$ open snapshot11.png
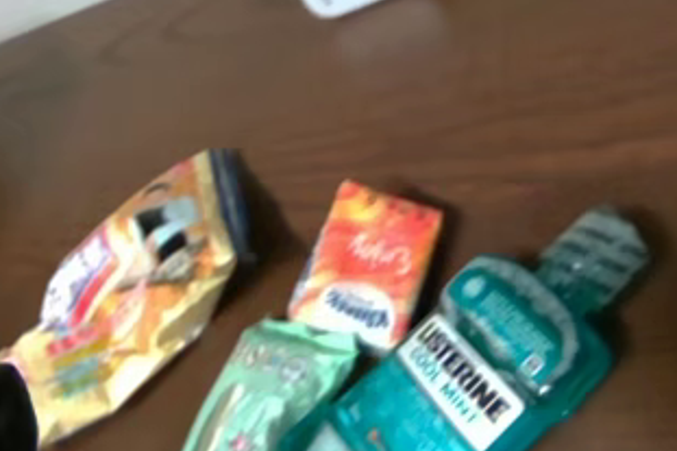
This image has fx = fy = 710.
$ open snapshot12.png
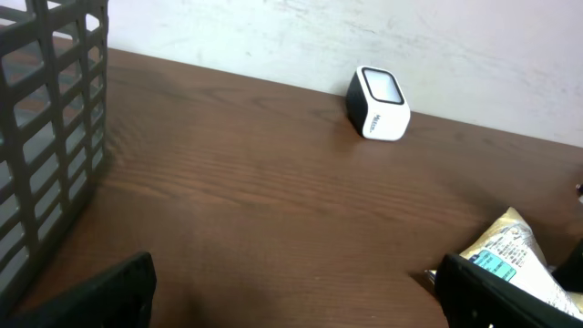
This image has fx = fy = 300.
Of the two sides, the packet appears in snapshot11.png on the left.
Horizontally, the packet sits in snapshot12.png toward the right.
